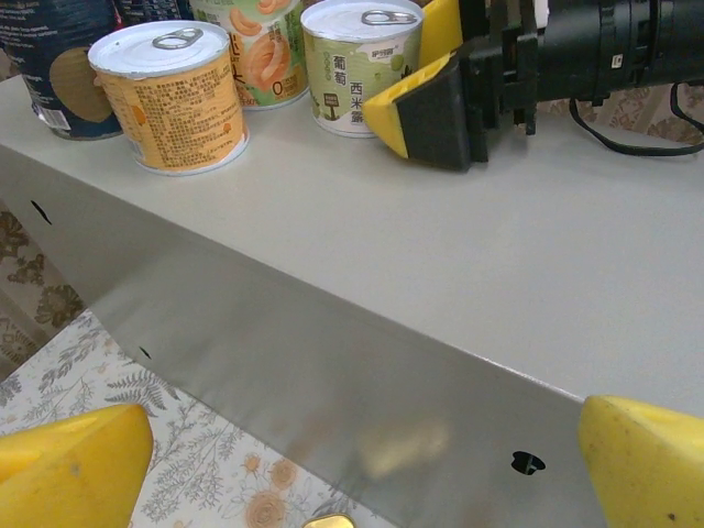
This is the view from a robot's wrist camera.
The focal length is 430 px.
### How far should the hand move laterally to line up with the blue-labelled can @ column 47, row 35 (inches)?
6.8 in left.

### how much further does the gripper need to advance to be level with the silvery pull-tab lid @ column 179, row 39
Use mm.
~209 mm.

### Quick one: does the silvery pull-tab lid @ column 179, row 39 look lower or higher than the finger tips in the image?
Higher.

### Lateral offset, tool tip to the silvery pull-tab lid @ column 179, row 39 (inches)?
4.1 in left.

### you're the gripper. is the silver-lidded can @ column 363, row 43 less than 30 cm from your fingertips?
Yes.

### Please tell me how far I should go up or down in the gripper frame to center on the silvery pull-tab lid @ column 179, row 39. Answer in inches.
3.2 in up.

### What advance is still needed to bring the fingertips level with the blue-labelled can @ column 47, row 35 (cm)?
~19.6 cm.

